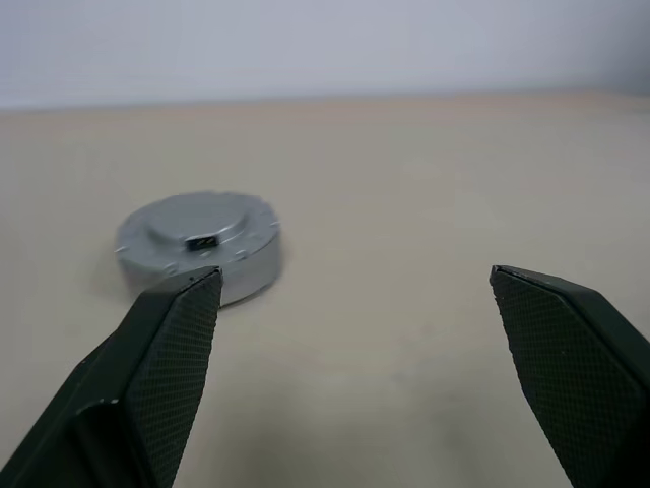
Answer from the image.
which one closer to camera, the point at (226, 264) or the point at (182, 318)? the point at (182, 318)
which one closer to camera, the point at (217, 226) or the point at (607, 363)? the point at (607, 363)
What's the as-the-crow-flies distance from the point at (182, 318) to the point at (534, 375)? 7.1 cm
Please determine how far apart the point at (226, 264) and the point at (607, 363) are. 16.6 cm
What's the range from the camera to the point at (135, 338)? 6.4 cm
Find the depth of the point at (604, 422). 6.2 cm
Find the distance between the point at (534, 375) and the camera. 8.1 cm
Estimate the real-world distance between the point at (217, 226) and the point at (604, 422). 18.2 cm
